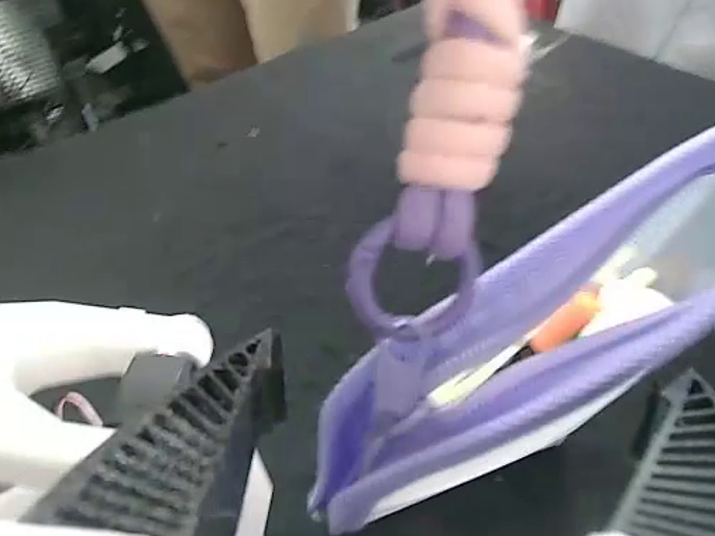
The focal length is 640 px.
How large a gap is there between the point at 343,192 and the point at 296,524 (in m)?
0.27

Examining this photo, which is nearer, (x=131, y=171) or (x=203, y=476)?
(x=203, y=476)

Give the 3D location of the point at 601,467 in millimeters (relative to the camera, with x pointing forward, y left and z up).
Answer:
(314, -115, -94)

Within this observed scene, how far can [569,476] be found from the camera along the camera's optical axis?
0.31 metres

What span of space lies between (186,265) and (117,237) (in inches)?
3.32

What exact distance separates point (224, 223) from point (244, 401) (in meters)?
0.41

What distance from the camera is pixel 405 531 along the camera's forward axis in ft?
1.00

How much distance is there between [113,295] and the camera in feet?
1.53

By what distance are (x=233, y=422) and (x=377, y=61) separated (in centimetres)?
62.4

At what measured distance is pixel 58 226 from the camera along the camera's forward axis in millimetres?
547

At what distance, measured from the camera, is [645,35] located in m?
0.69

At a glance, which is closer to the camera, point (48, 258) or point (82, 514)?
point (82, 514)

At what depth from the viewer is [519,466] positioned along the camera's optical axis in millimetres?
321

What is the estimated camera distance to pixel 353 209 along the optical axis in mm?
495

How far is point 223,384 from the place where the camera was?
0.12 meters

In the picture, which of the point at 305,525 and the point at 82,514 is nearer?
the point at 82,514

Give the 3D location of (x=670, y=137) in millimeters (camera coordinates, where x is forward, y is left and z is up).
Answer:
(495, -238, 100)

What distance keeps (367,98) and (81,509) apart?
576 mm

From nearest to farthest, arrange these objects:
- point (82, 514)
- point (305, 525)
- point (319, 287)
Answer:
1. point (82, 514)
2. point (305, 525)
3. point (319, 287)

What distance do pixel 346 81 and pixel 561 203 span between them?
0.29 metres

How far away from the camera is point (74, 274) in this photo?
49.2 cm

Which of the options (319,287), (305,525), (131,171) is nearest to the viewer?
(305,525)

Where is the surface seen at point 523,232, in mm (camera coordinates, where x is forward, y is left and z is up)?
(444, -114, 25)
